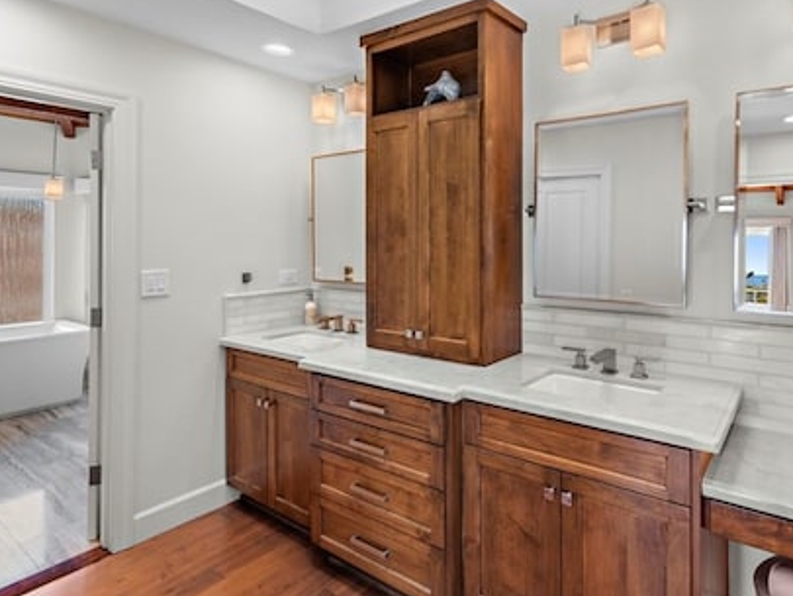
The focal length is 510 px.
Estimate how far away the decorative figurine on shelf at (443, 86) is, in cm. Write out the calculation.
Endpoints: (423, 89), (461, 89)
Actual size ≈ 18.1 cm
Size in the image = 461 − 423 = 38 px
Distance = focal length × actual size ÷ size in the image = 510 × 18.1 ÷ 38 = 242.9 cm
